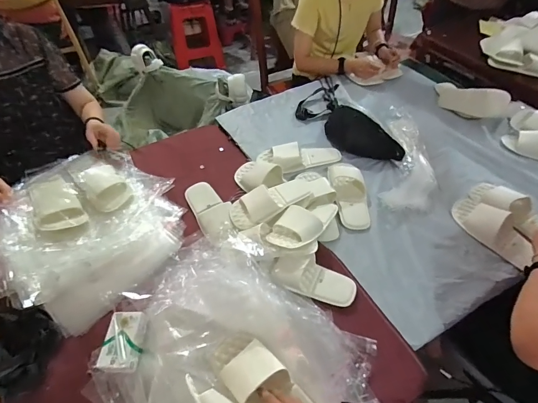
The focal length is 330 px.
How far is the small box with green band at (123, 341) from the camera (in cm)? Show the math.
Opposite edges: (135, 311), (114, 371)
True size across the view ≈ 13.0 cm
Apparent size = sqrt((135 - 114)^2 + (371 - 311)^2) = 64 px
Distance = focal length * true size / apparent size = 330 * 13.0 / 64 = 67.0 cm
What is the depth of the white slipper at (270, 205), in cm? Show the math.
Opposite edges: (233, 224), (305, 181)
True size across the view ≈ 22.5 cm
Apparent size = sqrt((305 - 233)^2 + (224 - 181)^2) = 84 px
Distance = focal length * true size / apparent size = 330 * 22.5 / 84 = 88.4 cm
